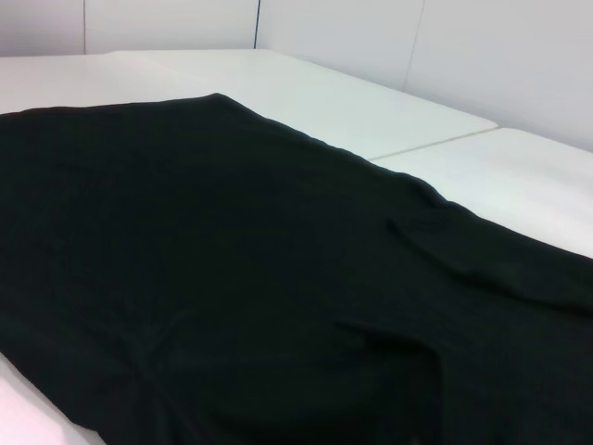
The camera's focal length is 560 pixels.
Verify: the surface at (250, 59) has smaller depth from the camera than the surface at (168, 124).
no

What's the distance to the surface at (384, 102) from the camera position? Reply in plain English.
Its depth is about 0.963m.

In three-dimensional space, how far apart are the surface at (109, 379) and the surface at (384, 102)? Reply in plain English.
0.769m or so.

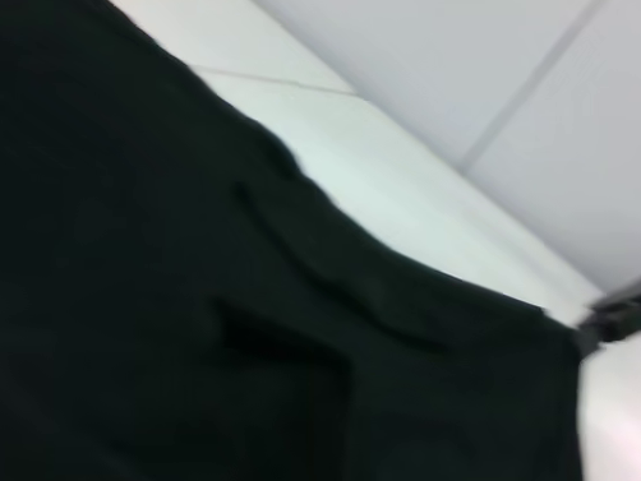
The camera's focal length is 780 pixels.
What's the distance to the surface at (305, 311) from the camera position? Reply in plain English.
Its depth is about 0.441m.

In three-dimensional space, how far apart are the surface at (257, 22) and the surface at (305, 311)? Reply in plain English.
0.625m or so.

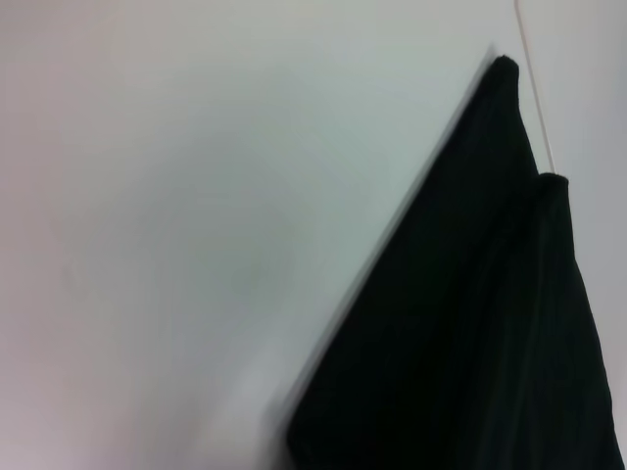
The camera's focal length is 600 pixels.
What's the distance to the surface at (73, 137) from the camera position? Reply in plain English.
Its depth is about 0.120m.

In three-dimensional space, how far apart are the surface at (56, 394) and the surface at (597, 158)? Reply in plain English.
0.406m or so.

